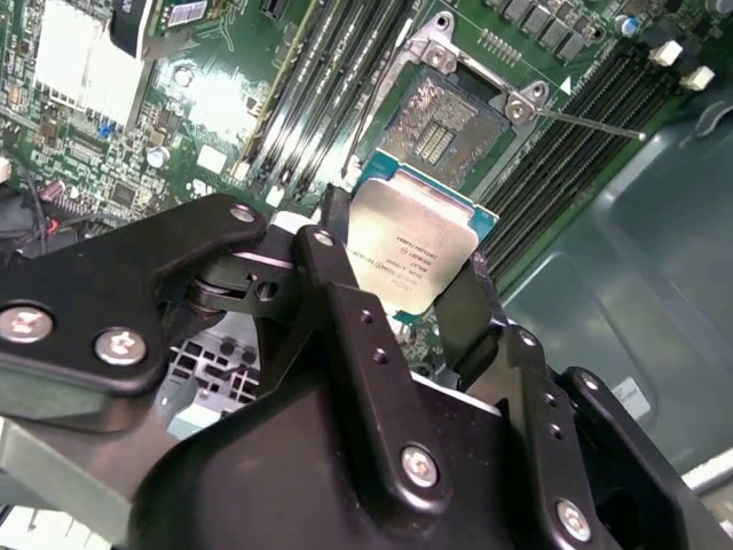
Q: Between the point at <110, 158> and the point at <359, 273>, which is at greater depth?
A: The point at <110, 158> is more distant.
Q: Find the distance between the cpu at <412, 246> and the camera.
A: 14.5 cm or so.
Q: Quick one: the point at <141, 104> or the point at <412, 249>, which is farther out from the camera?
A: Looks like the point at <141, 104>.
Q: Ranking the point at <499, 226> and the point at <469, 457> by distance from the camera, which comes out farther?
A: the point at <499, 226>
